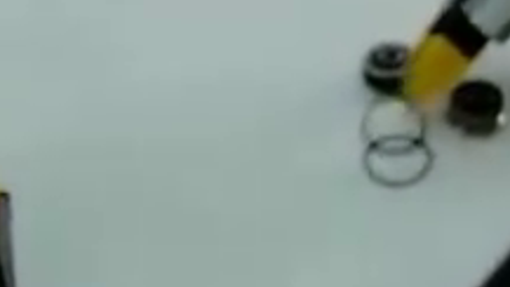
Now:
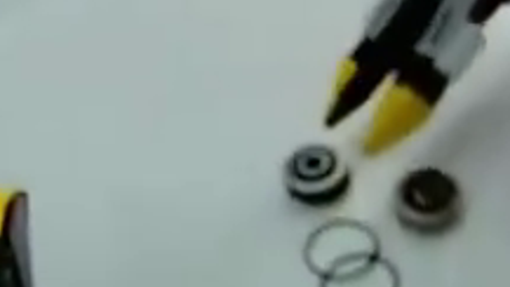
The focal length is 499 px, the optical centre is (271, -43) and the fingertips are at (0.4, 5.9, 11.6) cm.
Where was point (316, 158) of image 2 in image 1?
[394, 52]
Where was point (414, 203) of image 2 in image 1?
[462, 104]
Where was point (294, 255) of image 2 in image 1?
[352, 129]
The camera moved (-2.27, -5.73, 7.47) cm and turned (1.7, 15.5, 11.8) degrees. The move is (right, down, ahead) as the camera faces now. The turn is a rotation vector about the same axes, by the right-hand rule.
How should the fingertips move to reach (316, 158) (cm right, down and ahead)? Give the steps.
Same point in image 1: (394, 52)
Lens distortion: too large to triangulate
Depth by eye ~ 30.7 cm
Right of the camera ~ 2.9 cm
Down from the camera ~ 13.1 cm
From the fingertips = (right, down, depth) - fingertips = (2.9, 13.1, 30.7) - (0.4, 5.9, 11.6) = (2.5, 7.2, 19.1) cm
Between the fingers? no
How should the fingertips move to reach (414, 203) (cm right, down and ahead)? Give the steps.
Same point in image 1: (462, 104)
Lens distortion: too large to triangulate
Depth by eye ~ 26.0 cm
Right of the camera ~ 8.5 cm
Down from the camera ~ 14.5 cm
From the fingertips = (right, down, depth) - fingertips = (8.5, 14.5, 26.0) - (0.4, 5.9, 11.6) = (8.1, 8.6, 14.4) cm
Between the fingers? no
